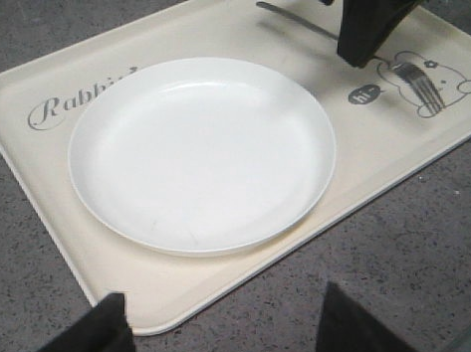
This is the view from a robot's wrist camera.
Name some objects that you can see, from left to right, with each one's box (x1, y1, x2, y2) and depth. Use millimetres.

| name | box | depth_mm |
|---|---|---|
| white plate | [69, 58, 336, 255] | 354 |
| metal fork | [256, 1, 445, 115] | 403 |

